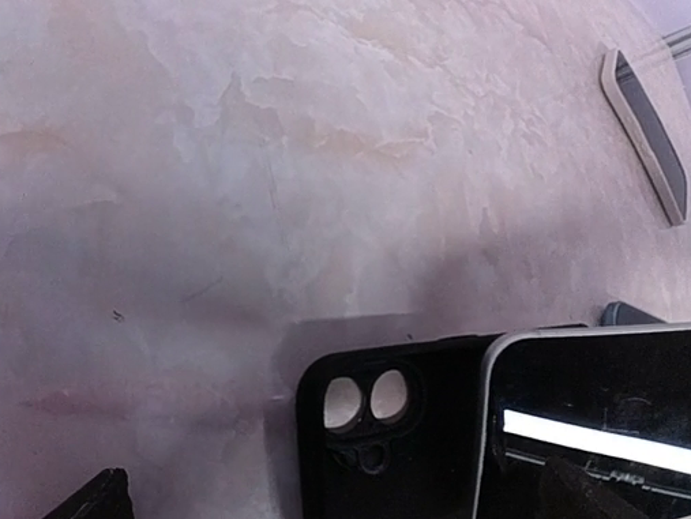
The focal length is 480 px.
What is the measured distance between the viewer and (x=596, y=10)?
0.363 meters

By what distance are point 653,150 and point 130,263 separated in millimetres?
374

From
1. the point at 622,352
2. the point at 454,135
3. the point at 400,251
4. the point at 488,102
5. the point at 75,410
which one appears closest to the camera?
the point at 75,410

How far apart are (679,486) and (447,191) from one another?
0.454 ft

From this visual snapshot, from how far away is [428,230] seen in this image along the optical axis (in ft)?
0.552

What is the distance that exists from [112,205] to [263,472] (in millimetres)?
79

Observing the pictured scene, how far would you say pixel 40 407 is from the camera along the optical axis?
3.54 inches

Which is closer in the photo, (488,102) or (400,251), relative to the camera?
(400,251)

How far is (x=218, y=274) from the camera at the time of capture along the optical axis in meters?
0.122

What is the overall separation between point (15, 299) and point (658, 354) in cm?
17.5

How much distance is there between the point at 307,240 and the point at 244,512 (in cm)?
7.8

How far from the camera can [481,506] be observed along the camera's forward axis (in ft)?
0.413

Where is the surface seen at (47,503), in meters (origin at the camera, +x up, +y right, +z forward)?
(-0.056, -0.068, 0.085)

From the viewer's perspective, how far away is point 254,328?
0.125m

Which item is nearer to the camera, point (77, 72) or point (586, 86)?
point (77, 72)

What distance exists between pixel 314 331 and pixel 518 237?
0.364 feet

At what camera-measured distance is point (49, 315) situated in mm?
96

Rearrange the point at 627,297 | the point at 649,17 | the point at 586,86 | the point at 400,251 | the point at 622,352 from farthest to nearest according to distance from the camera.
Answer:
the point at 649,17 > the point at 586,86 > the point at 627,297 > the point at 400,251 > the point at 622,352

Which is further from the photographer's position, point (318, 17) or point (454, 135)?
point (454, 135)

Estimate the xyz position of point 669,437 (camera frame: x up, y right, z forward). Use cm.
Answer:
(-5.7, 10.5, 12.4)

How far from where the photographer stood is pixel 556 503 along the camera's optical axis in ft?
0.284

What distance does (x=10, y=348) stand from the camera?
0.291 ft

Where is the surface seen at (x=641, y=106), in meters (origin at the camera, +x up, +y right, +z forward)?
(0.123, 0.240, 0.326)
